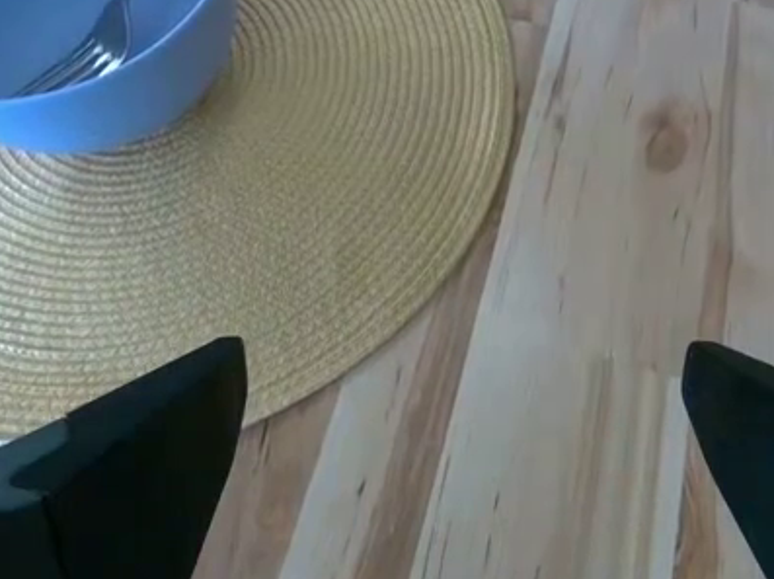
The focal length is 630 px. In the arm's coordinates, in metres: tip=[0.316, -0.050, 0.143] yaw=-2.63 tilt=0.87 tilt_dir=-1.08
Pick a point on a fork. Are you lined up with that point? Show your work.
Fork: pixel (104, 26)
Spot straight below the gripper: (439, 509)
Gap right in the image: about -0.162 m
Gap up in the image: about 0.216 m
Image right, in the arm's axes = (cos(yaw), sin(yaw)) = (cos(-2.63), sin(-2.63)) = (-0.872, -0.490)
Image up, in the arm's axes = (-sin(yaw), cos(yaw)) = (0.490, -0.872)
Move = gap right * image right + gap up * image up = -0.162 * (-0.872, -0.490) + 0.216 * (0.490, -0.872) = (0.247, -0.109) m
New position = tip + move = (0.316, -0.050) + (0.247, -0.109) = (0.563, -0.159) m
Distance to move = sqrt(0.247^2 + (-0.109)^2) = 0.270 m
Lined up (within 0.02 m)? 0.270 >= 0.02, so no
